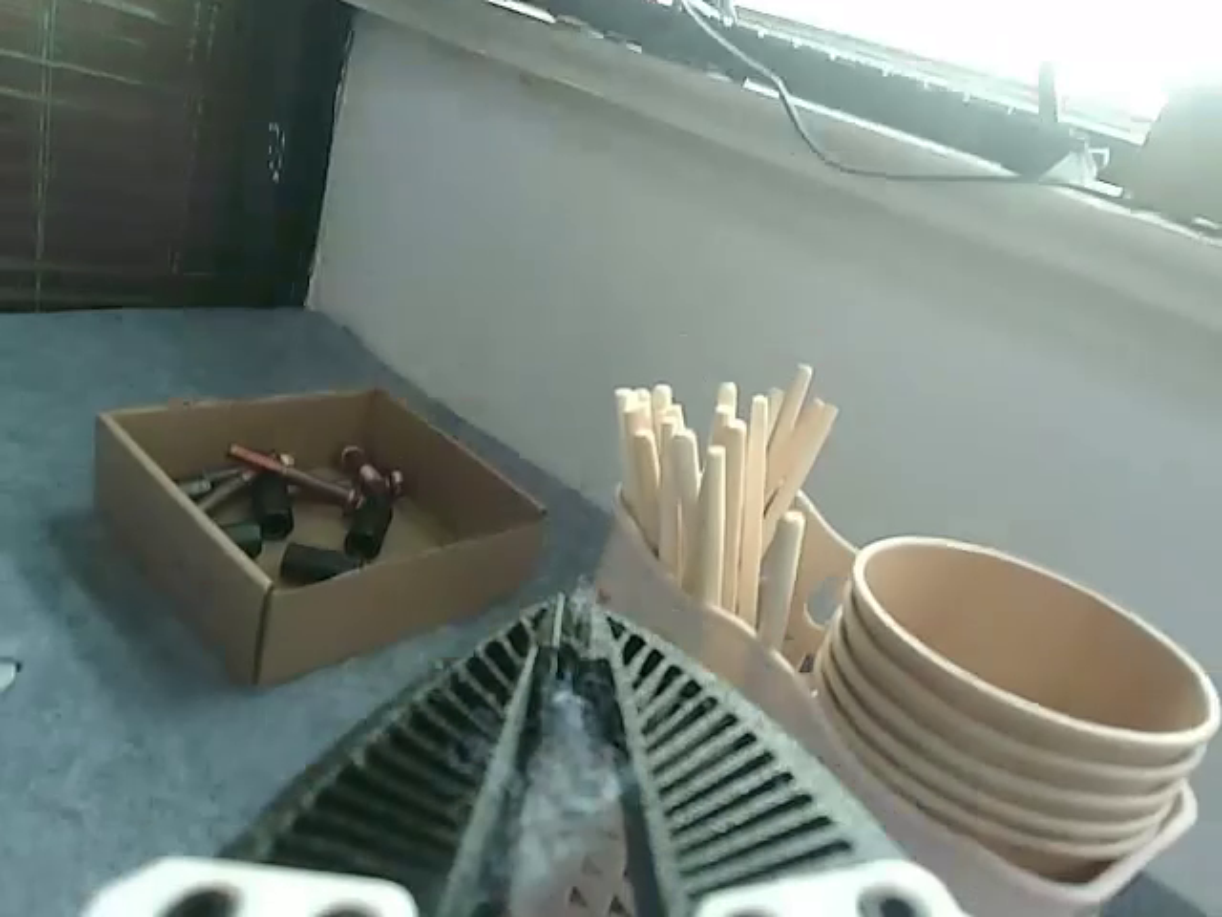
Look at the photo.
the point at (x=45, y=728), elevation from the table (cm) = 0.0
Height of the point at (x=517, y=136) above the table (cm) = 19.4
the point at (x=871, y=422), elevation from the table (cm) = 13.1
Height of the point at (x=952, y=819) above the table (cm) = 15.3
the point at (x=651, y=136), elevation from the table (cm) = 22.4
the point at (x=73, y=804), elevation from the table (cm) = 0.0
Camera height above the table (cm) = 25.9
